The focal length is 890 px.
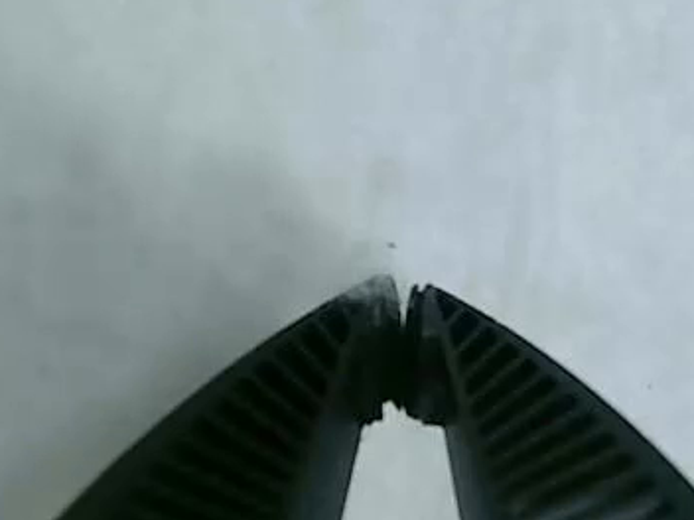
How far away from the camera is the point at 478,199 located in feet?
0.51

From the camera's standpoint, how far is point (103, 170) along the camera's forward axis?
5.61 inches

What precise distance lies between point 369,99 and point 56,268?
56mm

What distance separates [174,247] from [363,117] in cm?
3.7

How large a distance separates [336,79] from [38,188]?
0.159 ft

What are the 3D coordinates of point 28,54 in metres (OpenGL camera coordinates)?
(-0.047, 0.031, -0.140)

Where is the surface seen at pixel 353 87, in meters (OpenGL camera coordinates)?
(0.001, 0.029, -0.149)

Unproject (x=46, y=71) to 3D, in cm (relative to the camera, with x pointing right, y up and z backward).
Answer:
(-4.5, 2.9, -14.0)

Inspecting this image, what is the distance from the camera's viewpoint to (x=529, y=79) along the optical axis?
15.5 cm

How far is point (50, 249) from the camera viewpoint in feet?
0.47

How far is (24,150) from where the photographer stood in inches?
5.52

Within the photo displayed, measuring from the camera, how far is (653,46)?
0.524 feet

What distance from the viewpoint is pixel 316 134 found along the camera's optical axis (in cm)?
14.9

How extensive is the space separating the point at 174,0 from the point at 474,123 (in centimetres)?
5.3

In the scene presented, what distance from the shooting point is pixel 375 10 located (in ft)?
0.49

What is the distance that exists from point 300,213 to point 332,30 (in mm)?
31

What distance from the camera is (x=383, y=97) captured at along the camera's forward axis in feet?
0.49
